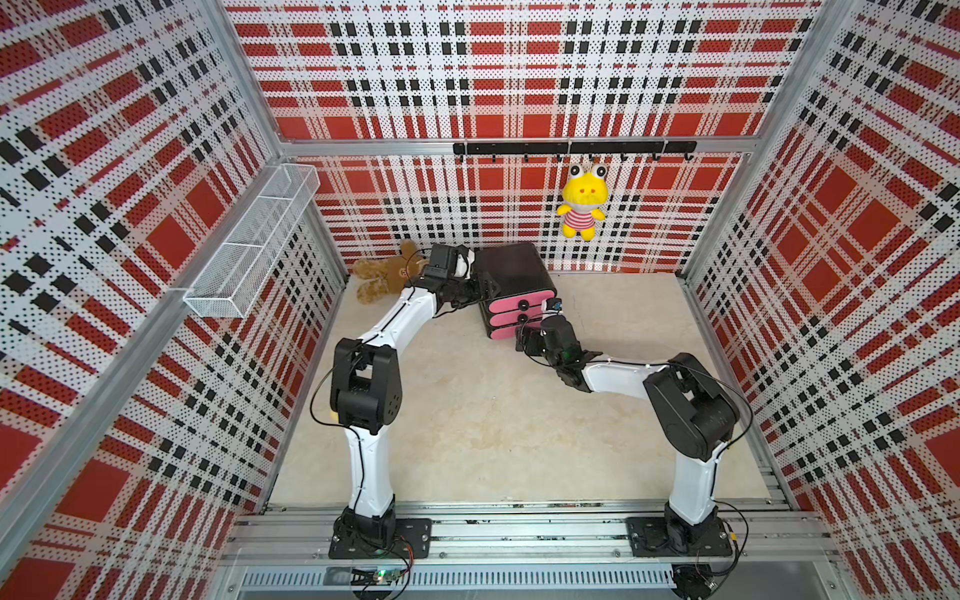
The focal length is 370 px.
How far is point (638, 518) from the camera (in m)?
0.768
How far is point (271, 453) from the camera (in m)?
0.903
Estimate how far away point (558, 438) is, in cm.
88.8
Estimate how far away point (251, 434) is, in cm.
82.9
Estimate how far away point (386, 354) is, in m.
0.544
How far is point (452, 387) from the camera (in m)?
0.987
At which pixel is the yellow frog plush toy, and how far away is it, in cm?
(584, 190), 93.7 cm
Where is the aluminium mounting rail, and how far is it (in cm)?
(531, 534), 76.4 cm
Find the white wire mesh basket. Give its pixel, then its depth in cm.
(260, 231), 80.3 cm
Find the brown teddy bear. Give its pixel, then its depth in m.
(380, 278), 1.148 m
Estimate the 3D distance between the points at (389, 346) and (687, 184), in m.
0.930
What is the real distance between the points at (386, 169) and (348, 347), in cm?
61.8
